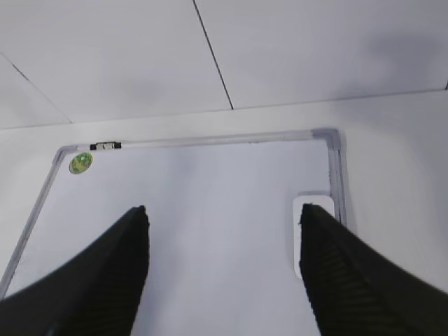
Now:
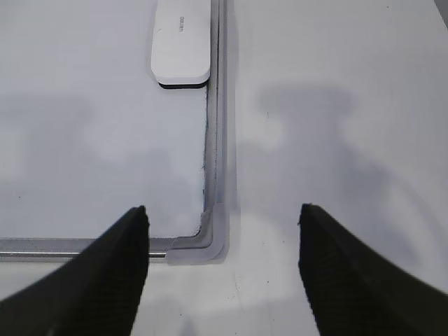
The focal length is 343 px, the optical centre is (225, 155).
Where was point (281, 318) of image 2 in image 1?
out of view
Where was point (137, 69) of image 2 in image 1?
[281, 265]
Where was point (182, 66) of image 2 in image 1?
hidden
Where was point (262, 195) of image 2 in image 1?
out of view
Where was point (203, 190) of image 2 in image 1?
out of view
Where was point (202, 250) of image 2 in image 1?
out of view
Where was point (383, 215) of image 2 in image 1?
out of view
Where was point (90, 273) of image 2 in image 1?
on the gripper
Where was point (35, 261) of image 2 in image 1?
out of view
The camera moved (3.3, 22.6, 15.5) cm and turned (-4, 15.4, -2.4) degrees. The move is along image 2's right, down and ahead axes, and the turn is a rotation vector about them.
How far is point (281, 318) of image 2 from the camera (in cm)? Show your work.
Same point in image 1: out of view, so can't triangulate
Depth by eye ≈ 26.2 cm
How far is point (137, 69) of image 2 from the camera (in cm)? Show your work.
Same point in image 1: (281, 265)
Lens distortion: small
Without the rotation = (281, 265) rotated by (4, -15.4, 2.4) degrees = (184, 239)
Parallax in y = 239 - 69 = 170 px
Pixels from centre = 239 - 155 = 84 px
Depth = (focal length * move down - pixels from centre * move ahead) / parallax = (343 * 22.6 - 84 * 15.5) / 170 = (7751.8 - 1302) / 170 = 6449.8 / 170 = 37.9 cm
